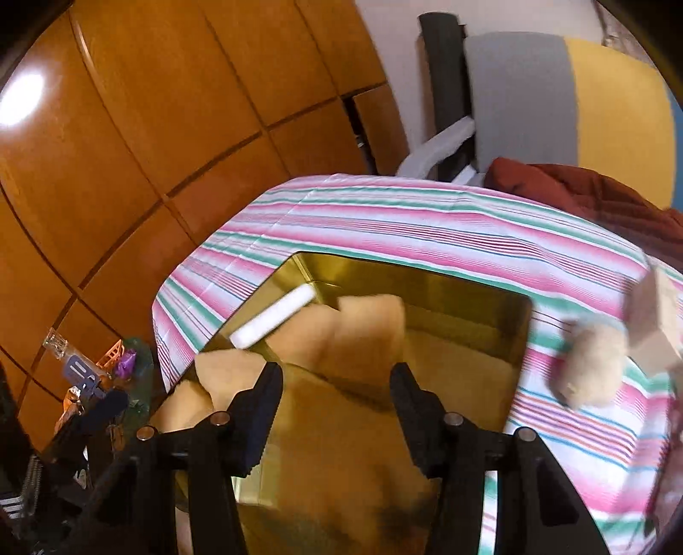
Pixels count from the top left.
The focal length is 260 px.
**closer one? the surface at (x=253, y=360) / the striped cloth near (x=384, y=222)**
The closer one is the surface at (x=253, y=360).

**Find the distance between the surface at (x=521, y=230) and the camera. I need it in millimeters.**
The surface at (x=521, y=230) sits about 261 millimeters away.

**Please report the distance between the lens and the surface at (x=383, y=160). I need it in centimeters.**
108.7 centimeters or so.

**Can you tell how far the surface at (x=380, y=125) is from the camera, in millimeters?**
About 998 millimeters from the camera.

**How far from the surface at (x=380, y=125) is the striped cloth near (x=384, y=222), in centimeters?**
Roughly 92.9 centimeters in a straight line.

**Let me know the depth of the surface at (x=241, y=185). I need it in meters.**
Around 0.725 meters.

